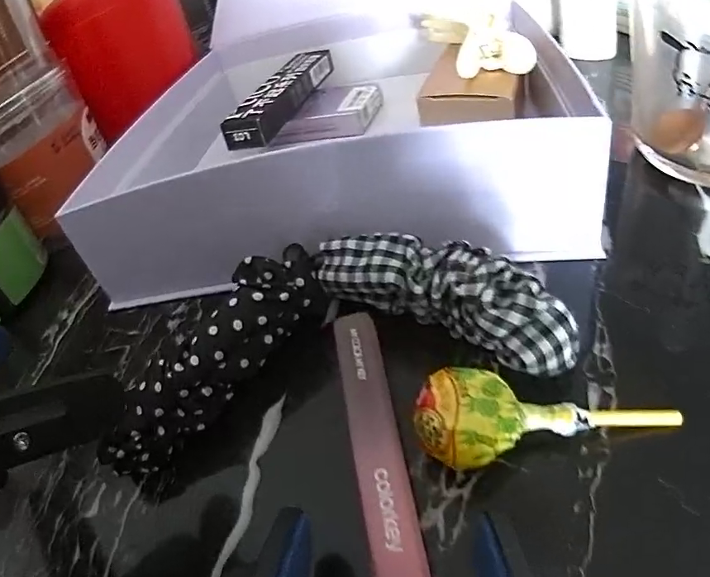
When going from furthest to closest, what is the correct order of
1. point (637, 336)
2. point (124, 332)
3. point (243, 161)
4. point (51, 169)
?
point (51, 169) → point (124, 332) → point (243, 161) → point (637, 336)

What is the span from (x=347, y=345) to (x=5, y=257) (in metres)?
0.226

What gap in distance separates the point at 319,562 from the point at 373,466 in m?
0.031

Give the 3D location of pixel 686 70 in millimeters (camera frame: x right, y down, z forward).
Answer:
(134, -100, 169)

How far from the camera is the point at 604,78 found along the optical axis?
1.031 feet

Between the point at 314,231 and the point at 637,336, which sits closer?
the point at 637,336

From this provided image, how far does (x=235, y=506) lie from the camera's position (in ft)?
0.461

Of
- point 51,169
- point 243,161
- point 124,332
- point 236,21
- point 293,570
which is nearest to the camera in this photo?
point 293,570

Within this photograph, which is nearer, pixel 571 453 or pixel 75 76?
pixel 571 453

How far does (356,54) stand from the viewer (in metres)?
0.349

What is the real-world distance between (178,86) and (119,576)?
28.5 centimetres

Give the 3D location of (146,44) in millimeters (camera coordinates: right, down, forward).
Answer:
(-144, -175, 304)

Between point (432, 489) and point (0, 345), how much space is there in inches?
7.54

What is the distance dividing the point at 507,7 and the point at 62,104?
0.292 meters

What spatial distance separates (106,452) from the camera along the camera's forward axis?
14.8 centimetres

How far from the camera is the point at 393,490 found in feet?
0.390

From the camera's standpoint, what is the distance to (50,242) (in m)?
0.298

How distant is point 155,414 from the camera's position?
0.150m

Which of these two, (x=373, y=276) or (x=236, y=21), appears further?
(x=236, y=21)

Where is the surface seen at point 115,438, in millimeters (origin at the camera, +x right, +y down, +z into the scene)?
(-79, 45, 147)

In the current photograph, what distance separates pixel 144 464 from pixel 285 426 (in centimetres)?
5.0

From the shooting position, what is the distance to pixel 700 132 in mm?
185

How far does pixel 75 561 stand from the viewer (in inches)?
5.38
